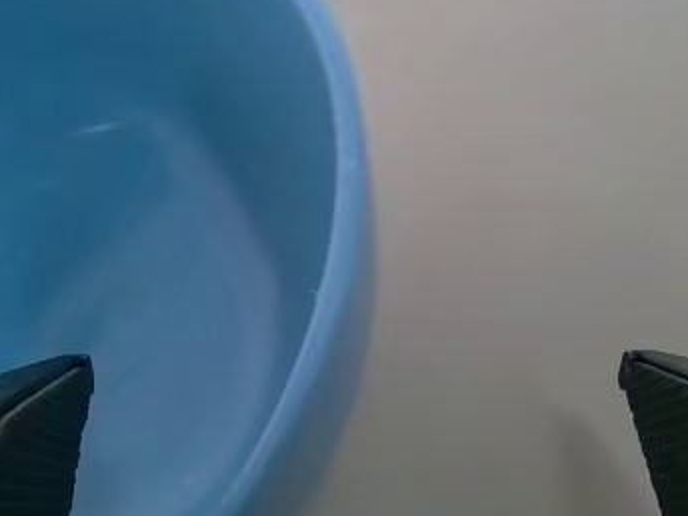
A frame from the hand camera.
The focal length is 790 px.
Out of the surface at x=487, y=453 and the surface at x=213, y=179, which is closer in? The surface at x=487, y=453 is closer.
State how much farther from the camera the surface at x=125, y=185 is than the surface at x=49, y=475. Approximately 3.3 in.
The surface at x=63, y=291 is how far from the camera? Estimated at 6.5 in.
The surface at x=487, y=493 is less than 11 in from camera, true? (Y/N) Y
